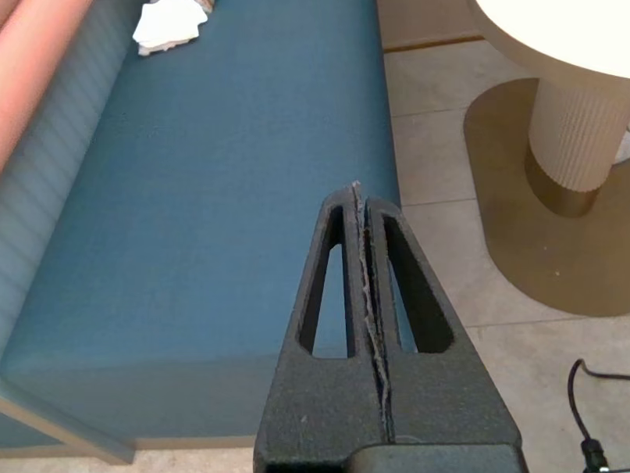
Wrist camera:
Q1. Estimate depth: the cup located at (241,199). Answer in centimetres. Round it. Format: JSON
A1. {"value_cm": null}

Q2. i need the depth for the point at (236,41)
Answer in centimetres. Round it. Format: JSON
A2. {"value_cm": 101}

